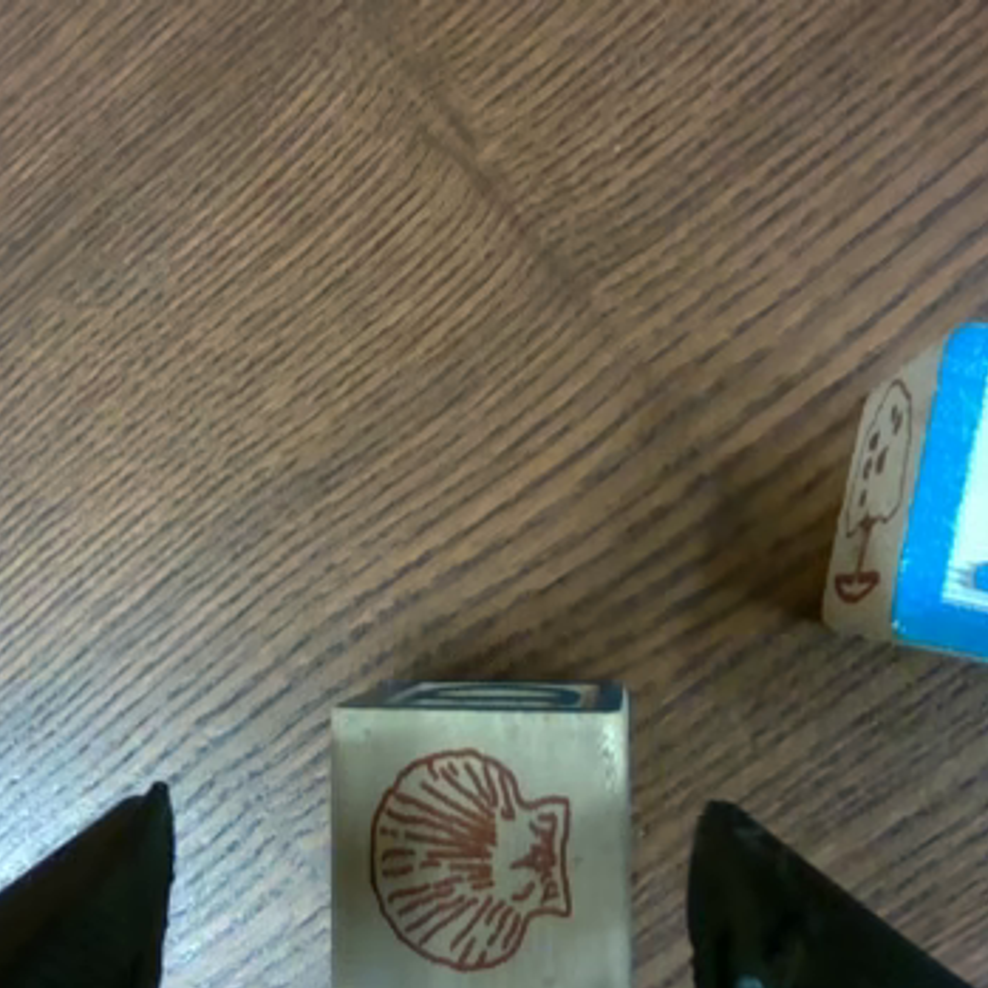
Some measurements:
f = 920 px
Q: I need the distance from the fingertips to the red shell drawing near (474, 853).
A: From the fingertips, the distance to the red shell drawing near (474, 853) comes to 0.8 cm.
